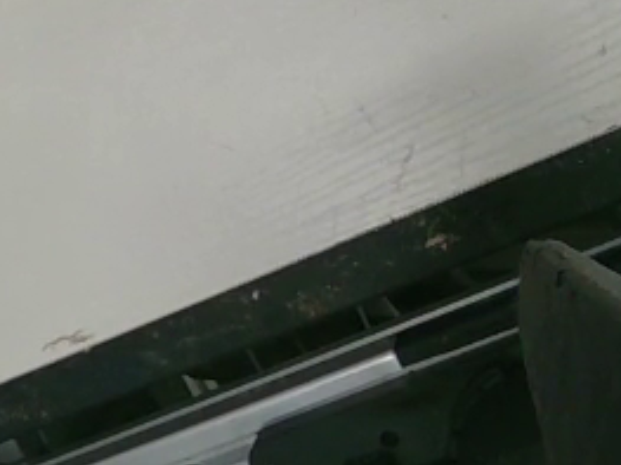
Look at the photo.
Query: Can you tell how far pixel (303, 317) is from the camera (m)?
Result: The z-distance from the camera to pixel (303, 317) is 0.356 meters.
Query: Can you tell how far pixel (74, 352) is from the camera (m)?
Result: The z-distance from the camera to pixel (74, 352) is 0.369 meters.
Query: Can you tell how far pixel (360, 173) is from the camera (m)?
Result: The z-distance from the camera to pixel (360, 173) is 0.328 meters.
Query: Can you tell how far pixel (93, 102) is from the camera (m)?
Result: The z-distance from the camera to pixel (93, 102) is 0.335 meters.
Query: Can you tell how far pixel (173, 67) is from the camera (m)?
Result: The z-distance from the camera to pixel (173, 67) is 0.327 meters.
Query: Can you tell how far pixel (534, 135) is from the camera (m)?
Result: The z-distance from the camera to pixel (534, 135) is 0.315 meters.
